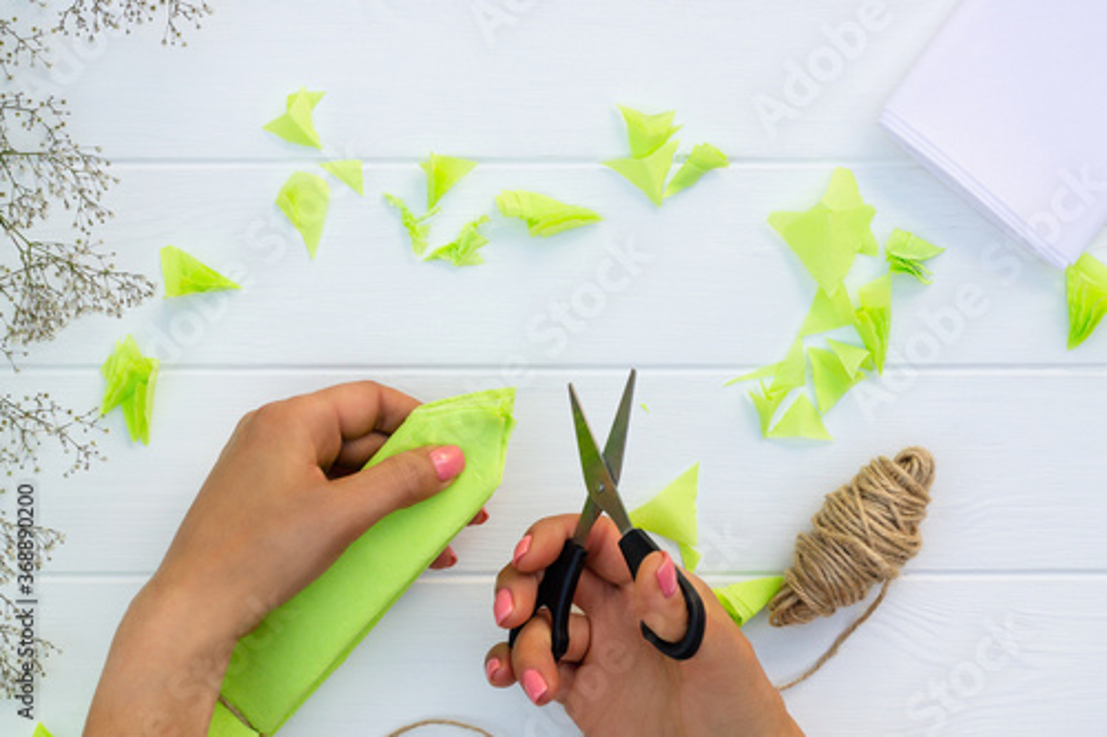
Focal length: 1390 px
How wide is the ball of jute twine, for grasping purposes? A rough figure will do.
The ball of jute twine is roughly 2 inches across.
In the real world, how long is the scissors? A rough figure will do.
The span of the scissors along its longest direction is 5 inches.
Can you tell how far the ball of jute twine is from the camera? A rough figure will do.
The scene depth at the ball of jute twine is 26 inches.
